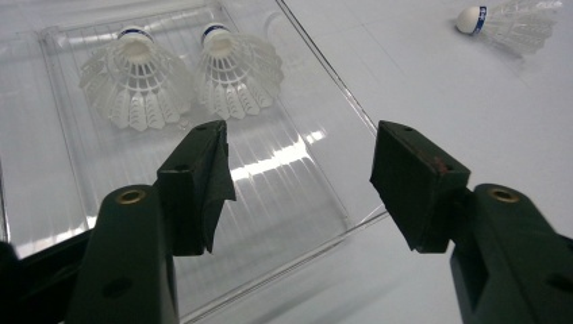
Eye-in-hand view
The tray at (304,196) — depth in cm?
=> 20.7 centimetres
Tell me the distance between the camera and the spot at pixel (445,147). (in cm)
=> 24.6 centimetres
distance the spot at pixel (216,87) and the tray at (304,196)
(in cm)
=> 10.7 centimetres
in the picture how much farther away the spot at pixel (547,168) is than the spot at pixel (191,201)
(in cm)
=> 17.5 centimetres
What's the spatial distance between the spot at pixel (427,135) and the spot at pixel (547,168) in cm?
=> 11.1 centimetres
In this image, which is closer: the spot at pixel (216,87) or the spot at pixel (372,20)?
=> the spot at pixel (216,87)
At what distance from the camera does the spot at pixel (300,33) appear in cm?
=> 28.2 centimetres
